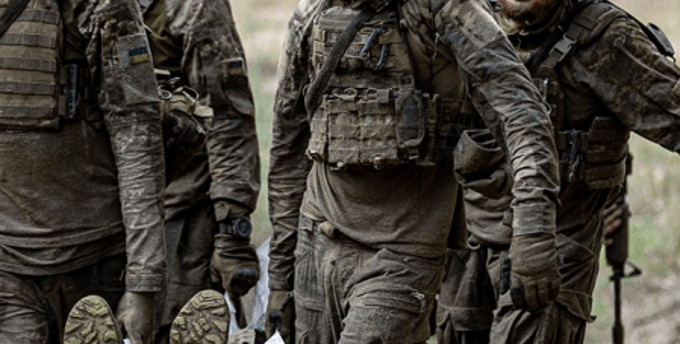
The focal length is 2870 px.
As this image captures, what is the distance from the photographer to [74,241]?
30.9 ft

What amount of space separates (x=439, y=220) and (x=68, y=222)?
4.06 ft

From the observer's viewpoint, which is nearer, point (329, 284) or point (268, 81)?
point (329, 284)

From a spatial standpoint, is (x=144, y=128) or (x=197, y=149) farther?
(x=197, y=149)

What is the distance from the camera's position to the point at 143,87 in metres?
9.22

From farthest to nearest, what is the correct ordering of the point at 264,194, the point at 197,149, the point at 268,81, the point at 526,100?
the point at 268,81
the point at 264,194
the point at 197,149
the point at 526,100

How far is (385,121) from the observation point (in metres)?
8.91

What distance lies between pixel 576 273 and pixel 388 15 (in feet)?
4.26

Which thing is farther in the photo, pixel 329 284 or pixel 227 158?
pixel 227 158

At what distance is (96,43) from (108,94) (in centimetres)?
17

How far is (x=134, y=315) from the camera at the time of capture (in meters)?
8.96

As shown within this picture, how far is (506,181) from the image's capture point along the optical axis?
28.7 feet

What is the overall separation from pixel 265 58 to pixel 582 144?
17472 millimetres

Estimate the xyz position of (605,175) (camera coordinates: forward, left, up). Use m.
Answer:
(9.76, -0.90, -0.01)

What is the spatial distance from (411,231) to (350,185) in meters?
0.29

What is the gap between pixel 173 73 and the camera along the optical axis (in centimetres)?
1143

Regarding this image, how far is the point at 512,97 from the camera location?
8.57 metres

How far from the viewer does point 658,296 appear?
17.4 metres

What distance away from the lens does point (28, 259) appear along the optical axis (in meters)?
9.33

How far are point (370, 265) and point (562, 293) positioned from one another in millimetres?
870

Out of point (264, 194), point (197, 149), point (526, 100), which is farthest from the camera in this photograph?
point (264, 194)

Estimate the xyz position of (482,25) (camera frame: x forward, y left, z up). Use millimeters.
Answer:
(8602, -427, 440)

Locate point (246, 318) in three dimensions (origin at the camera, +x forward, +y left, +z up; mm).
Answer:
(13004, 426, -666)
